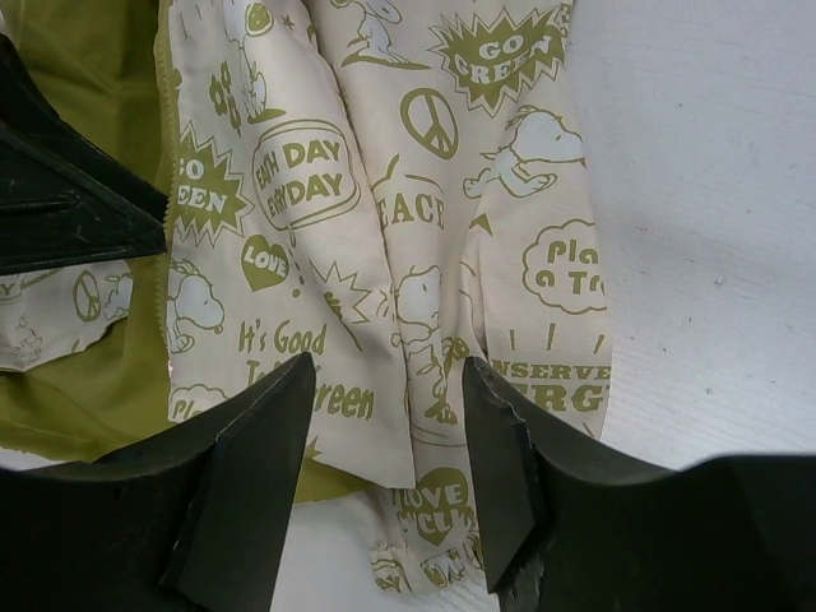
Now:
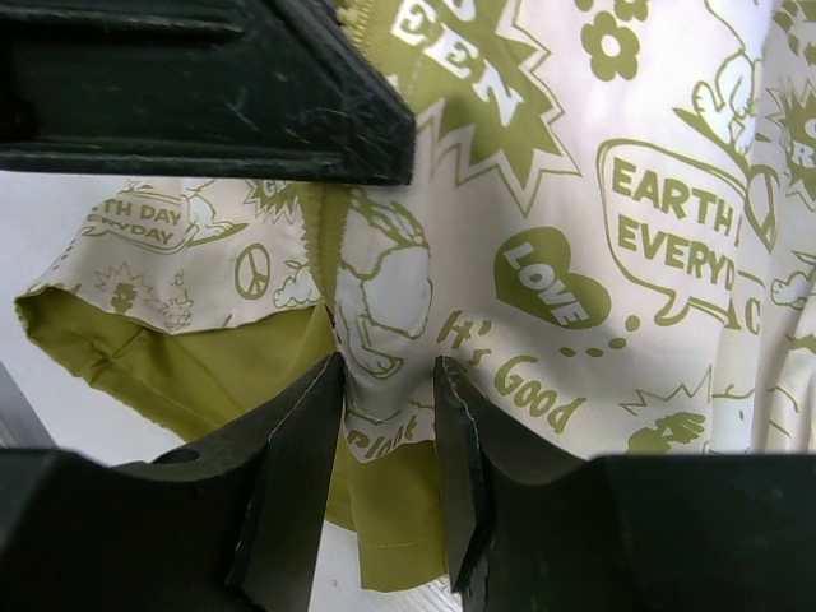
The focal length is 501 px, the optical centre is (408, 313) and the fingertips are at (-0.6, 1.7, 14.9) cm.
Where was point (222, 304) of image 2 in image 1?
[68, 332]
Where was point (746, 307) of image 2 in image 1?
[416, 202]
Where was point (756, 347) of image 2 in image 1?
[433, 232]
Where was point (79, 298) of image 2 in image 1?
out of view
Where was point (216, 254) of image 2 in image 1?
[52, 290]
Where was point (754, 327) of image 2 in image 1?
[426, 216]
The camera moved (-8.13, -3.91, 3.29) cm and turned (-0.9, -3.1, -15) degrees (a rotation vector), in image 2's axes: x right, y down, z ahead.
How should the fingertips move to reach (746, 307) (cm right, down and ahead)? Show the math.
Same point in image 1: (416, 202)
Lens distortion: small
Corrected for the turn = (416, 202) rotated by (0.9, 3.1, 15) degrees = (473, 203)
Shift in x = 473 − 746 = -273 px
Pixels from centre = 473 − 408 = 65 px
Depth = (focal length × move right − pixels from centre × move ahead) / shift = (501 × (-8.13) − 65 × 3.29) / (-273) = (-4073.13 − 213.85) / (-273) = -4286.98 / (-273) = 15.7 cm
Right of the camera = (x − centre x) × depth / focal length = (746 − 408) × 15.7 / 501 = 10.6 cm
Down from the camera = (y − centre y) × depth / focal length = (307 − 313) × 15.7 / 501 = -0.2 cm
From the fingertips = (right, down, depth) − fingertips = (10.6, -0.2, 15.7) − (-0.6, 1.7, 14.9) = (11.2, -1.9, 0.8) cm
Is that point where the fingertips would close? no
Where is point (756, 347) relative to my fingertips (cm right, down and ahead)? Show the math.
Same point in image 1: (433, 232)
Lens distortion: small
Corrected for the turn = (433, 232) rotated by (0.9, 3.1, 15) degrees = (481, 236)
Shift in x = 481 − 756 = -275 px
Pixels from centre = 481 − 408 = 73 px
Depth = (focal length × move right − pixels from centre × move ahead) / shift = (501 × (-8.13) − 73 × 3.29) / (-275) = (-4073.13 − 240.17) / (-275) = -4313.3 / (-275) = 15.7 cm
Right of the camera ≈ 11.1 cm
Down from the camera ≈ 1.1 cm
From the fingertips = (right, down, depth) − fingertips = (11.1, 1.1, 15.7) − (-0.6, 1.7, 14.9) = (11.7, -0.6, 0.8) cm
Is that point where the fingertips would close? no
